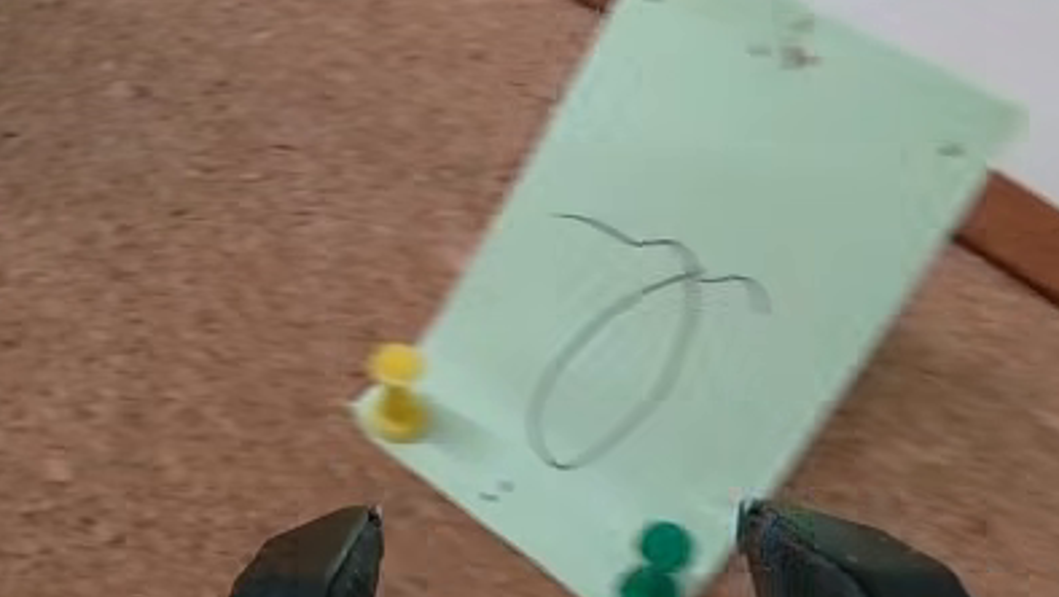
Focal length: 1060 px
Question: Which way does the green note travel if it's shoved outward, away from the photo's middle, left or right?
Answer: Right

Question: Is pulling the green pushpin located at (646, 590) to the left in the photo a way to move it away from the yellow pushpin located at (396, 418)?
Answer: No

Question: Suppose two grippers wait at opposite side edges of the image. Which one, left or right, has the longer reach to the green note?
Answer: Left

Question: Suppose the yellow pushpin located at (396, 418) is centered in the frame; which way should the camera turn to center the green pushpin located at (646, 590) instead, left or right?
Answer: Right

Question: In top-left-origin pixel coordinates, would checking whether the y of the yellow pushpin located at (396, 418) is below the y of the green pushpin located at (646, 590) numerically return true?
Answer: Yes

